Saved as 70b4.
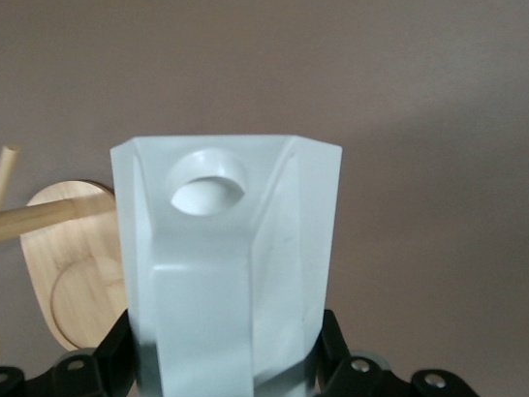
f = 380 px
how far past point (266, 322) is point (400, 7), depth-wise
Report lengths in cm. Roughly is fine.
27 cm
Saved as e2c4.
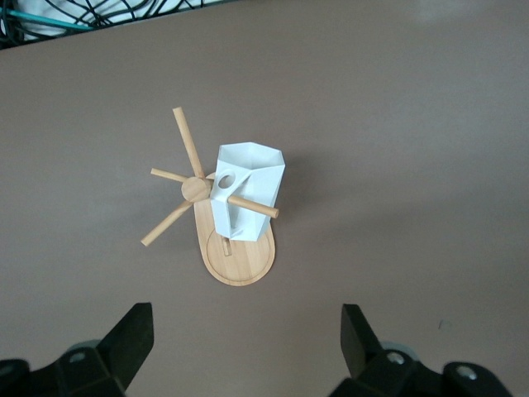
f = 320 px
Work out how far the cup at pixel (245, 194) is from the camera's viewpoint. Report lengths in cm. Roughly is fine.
35 cm
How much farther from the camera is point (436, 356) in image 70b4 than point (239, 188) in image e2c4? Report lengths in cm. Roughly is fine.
10 cm
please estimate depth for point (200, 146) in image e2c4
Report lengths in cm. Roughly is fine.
60 cm
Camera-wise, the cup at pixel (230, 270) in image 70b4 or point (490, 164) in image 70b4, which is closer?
the cup at pixel (230, 270) in image 70b4
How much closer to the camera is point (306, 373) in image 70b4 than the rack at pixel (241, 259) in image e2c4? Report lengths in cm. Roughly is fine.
45 cm
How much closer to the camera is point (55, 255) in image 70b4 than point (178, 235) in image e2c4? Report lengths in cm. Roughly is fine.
18 cm
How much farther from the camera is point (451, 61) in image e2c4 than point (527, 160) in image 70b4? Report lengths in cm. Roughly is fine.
18 cm
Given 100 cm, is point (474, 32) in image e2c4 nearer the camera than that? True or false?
true
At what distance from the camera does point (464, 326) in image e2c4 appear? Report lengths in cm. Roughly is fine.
62 cm
